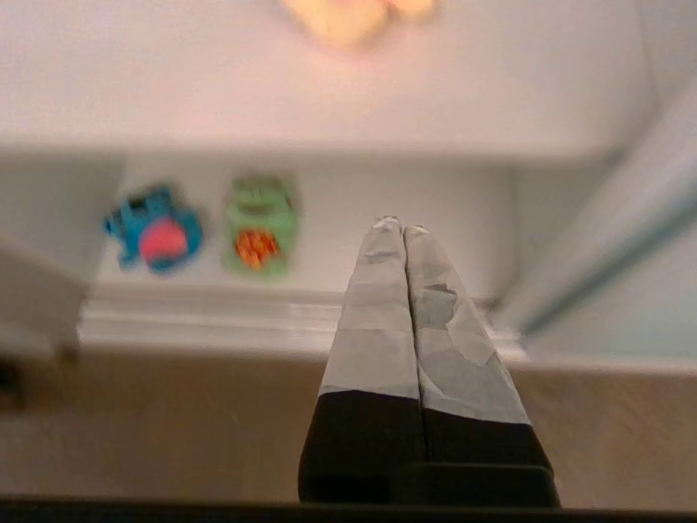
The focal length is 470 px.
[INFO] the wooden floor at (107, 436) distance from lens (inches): 32.0
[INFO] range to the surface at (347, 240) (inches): 32.9
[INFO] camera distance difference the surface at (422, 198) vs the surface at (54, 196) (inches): 5.1
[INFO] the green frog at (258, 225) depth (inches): 30.8
